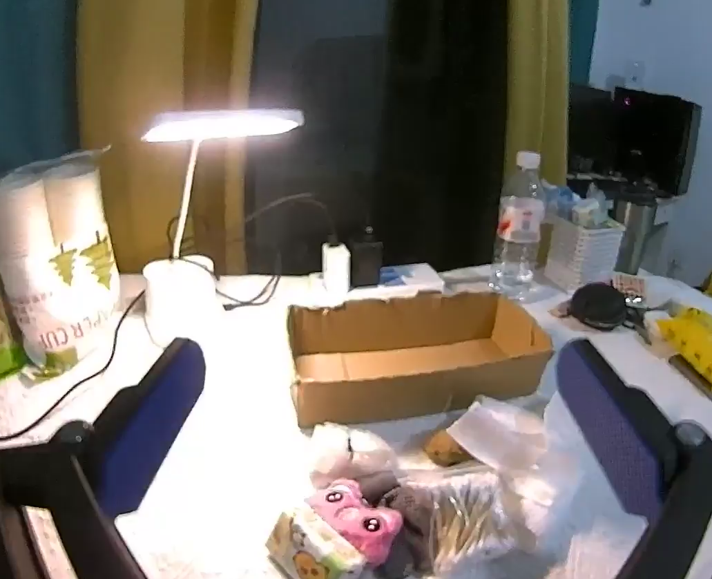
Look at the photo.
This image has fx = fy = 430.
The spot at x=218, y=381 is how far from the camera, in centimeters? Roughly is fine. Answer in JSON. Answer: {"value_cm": 43}
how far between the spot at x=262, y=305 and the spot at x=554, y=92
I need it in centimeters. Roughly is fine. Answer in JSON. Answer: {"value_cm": 103}
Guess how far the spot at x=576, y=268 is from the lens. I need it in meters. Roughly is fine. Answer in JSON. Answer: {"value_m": 0.61}
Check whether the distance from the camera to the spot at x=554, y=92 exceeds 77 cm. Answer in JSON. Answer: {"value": true}
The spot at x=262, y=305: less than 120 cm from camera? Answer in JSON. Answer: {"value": true}
